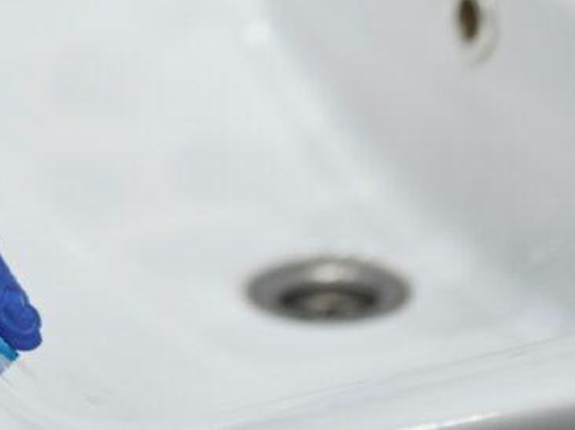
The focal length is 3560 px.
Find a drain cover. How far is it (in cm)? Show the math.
Location: (329, 289)
Edge pixels: (249, 289), (407, 289)
Size in pixels = 407 - 249 = 158 px
Real size ≈ 6.6 cm
Depth = focal length · real size / size in pixels = 3560 · 6.6 / 158 = 148.7 cm
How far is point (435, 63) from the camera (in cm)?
153.5
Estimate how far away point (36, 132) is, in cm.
155.3
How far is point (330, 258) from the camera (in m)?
1.497
